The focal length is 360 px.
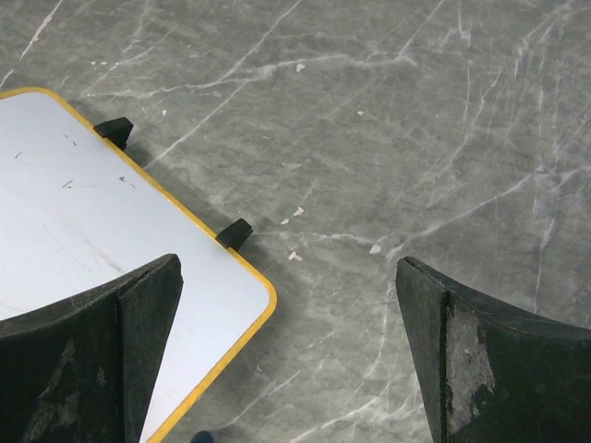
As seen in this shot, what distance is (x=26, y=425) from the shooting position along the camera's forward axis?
6.7 centimetres

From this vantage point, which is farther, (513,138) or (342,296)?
(513,138)

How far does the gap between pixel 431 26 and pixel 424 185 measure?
0.565ft

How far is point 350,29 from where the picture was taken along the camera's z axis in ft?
1.218

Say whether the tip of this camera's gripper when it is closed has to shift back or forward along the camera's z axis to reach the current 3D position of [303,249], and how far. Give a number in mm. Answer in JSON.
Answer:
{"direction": "forward", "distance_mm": 180}

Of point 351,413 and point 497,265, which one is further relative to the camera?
point 497,265

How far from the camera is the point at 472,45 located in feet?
1.208

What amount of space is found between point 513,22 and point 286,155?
277mm

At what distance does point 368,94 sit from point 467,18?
0.137m

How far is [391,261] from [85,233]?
250mm

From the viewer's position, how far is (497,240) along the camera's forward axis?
332 millimetres

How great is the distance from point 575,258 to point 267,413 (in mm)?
309

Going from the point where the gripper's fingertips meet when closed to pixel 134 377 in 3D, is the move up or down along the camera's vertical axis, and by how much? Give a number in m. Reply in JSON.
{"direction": "down", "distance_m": 0.029}

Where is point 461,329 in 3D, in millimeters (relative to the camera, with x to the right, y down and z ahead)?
(41, 28, 93)

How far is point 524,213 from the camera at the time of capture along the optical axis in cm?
33.6

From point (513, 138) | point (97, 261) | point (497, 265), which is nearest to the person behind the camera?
point (97, 261)

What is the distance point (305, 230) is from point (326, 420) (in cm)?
16.3

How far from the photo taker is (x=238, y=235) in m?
0.298

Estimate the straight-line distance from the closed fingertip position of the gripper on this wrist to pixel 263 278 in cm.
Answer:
15.4

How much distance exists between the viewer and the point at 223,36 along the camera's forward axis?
36.9 centimetres

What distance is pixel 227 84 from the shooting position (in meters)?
0.359

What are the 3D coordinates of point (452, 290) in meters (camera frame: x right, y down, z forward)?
(0.043, 0.021, 0.104)

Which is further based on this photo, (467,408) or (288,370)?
(288,370)

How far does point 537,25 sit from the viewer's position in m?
0.373

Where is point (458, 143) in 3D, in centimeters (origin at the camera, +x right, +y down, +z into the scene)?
(15.1, -7.3, 34.9)

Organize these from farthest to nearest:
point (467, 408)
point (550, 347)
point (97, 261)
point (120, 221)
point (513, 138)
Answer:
1. point (513, 138)
2. point (120, 221)
3. point (97, 261)
4. point (467, 408)
5. point (550, 347)

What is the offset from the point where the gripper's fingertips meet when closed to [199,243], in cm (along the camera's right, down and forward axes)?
(-8.1, 0.3, 14.6)
